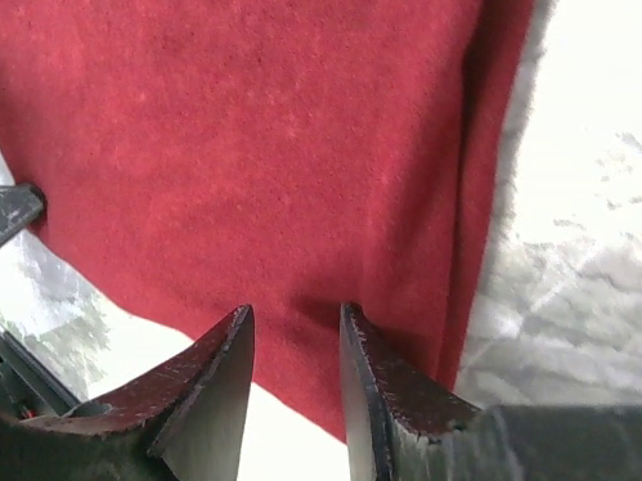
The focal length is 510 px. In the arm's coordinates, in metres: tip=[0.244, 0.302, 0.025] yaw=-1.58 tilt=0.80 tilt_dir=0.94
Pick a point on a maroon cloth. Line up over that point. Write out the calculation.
Maroon cloth: at (259, 127)
Going straight down, the gripper lands at: (313, 309)
Gap right in the picture ≈ -0.017 m
Gap up in the picture ≈ 0.053 m
Picture right, in the arm's axes = (cos(yaw), sin(yaw)) = (cos(-1.58), sin(-1.58)) = (-0.009, -1.000)
Picture up, in the arm's axes = (-sin(yaw), cos(yaw)) = (1.000, -0.009)
Move = gap right × picture right + gap up × picture up = -0.017 × (-0.009, -1.000) + 0.053 × (1.000, -0.009) = (0.053, 0.017) m
Target = tip + move = (0.244, 0.302) + (0.053, 0.017) = (0.297, 0.319) m
Length of the move = √(0.053² + 0.017²) = 0.056 m
Lined up before moving (within 0.02 m)? 0.056 ≥ 0.02, so no
